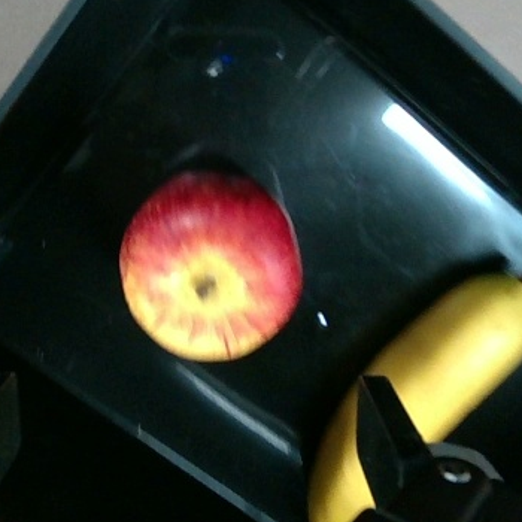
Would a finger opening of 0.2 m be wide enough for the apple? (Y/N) Y.
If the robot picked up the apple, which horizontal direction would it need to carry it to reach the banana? right
